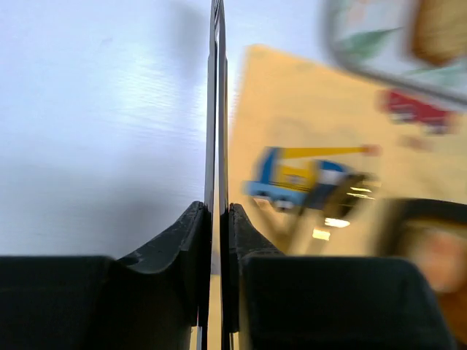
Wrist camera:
| left/right shift for the bread near <440, 23> (cm; use signs: + is right) | 21 |
| the bread near <440, 23> camera distance (cm) | 28 |
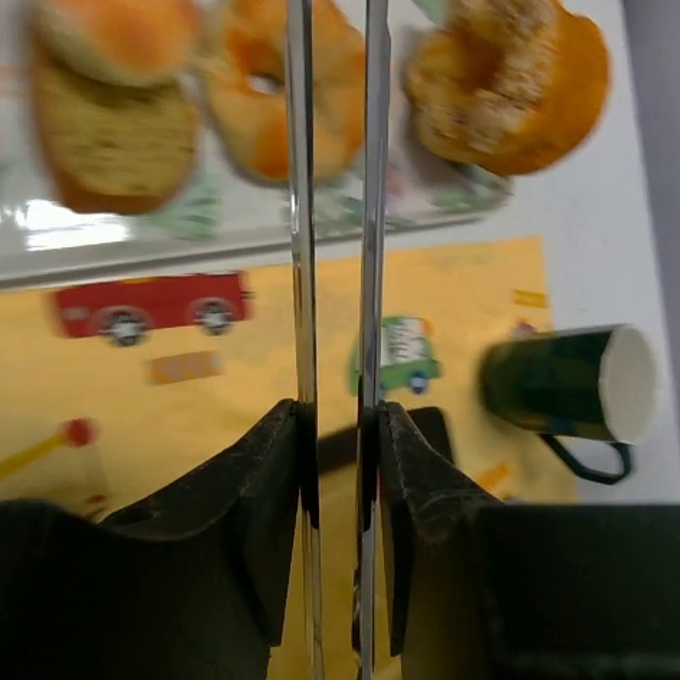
| left/right shift for the small round roll near <117, 42> (cm; use signs: + is right) | -9 |
| the bread near <117, 144> camera distance (cm) | 25 |
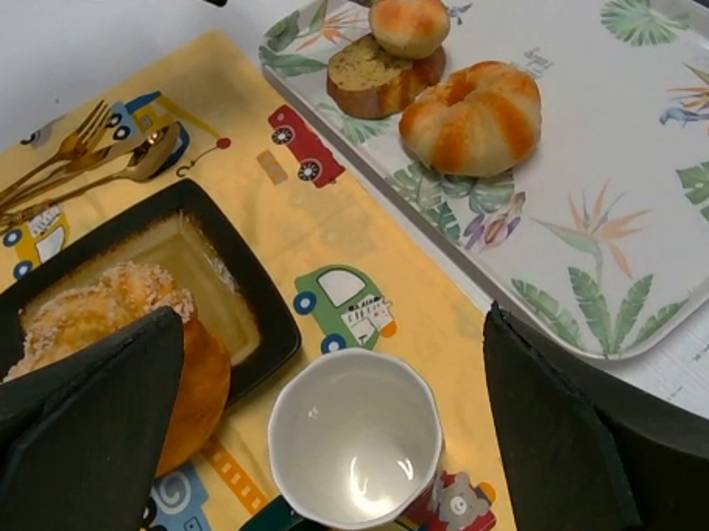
| left/right shift for the small round roll near <412, 27> (cm; positive means right) | 5 |
| the mug near <356, 441> camera distance (cm) | 36 |
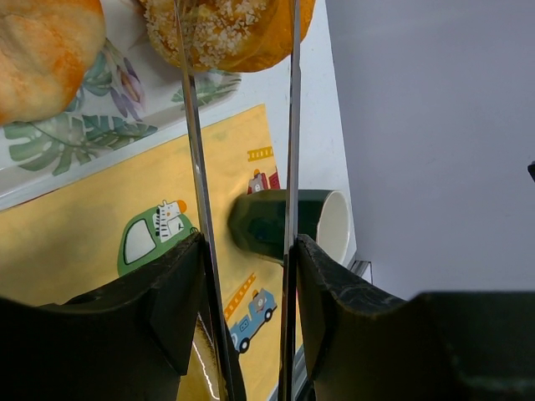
| left/right shift for the bread near <53, 39> (cm; count right as positive) | -10 |
| the bread near <53, 39> camera distance (cm) | 16 |
